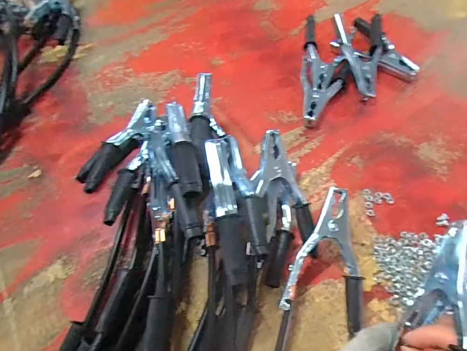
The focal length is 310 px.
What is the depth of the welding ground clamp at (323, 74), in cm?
47.5
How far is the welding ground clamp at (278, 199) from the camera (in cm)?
34.9
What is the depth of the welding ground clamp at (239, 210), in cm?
30.8
